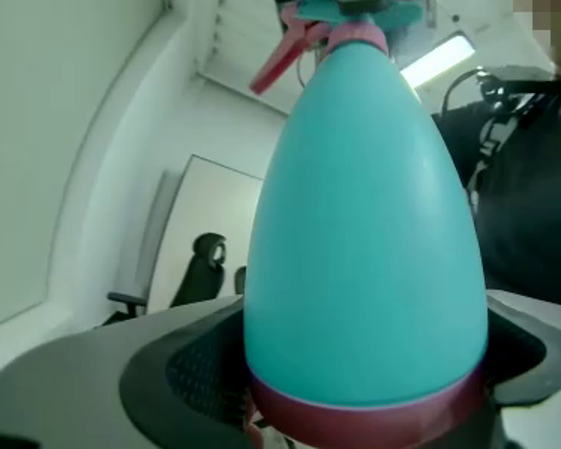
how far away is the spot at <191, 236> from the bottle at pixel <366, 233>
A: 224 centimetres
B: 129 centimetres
A
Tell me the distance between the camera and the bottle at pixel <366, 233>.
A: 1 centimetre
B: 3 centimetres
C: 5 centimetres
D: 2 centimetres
C
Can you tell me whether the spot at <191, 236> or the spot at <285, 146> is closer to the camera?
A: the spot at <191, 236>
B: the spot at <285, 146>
B
